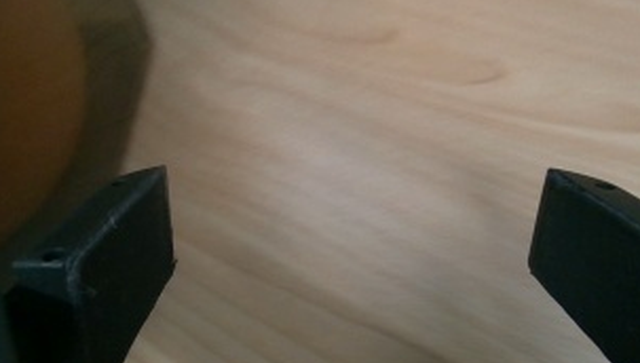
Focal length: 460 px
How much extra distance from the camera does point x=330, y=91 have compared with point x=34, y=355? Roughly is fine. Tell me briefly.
About 103 millimetres further away.

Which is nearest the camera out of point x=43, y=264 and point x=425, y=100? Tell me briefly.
Should be point x=43, y=264.

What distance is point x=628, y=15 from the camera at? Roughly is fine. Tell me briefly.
About 163 millimetres from the camera.

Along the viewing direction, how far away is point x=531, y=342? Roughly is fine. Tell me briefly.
Roughly 119 millimetres.

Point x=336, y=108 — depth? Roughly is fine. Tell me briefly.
About 163 millimetres.

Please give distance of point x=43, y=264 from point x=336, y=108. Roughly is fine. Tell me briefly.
Roughly 117 millimetres.

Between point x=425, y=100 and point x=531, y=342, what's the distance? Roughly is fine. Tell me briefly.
Roughly 82 millimetres in a straight line.

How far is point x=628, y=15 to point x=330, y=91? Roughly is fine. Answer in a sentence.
It's about 108 millimetres.

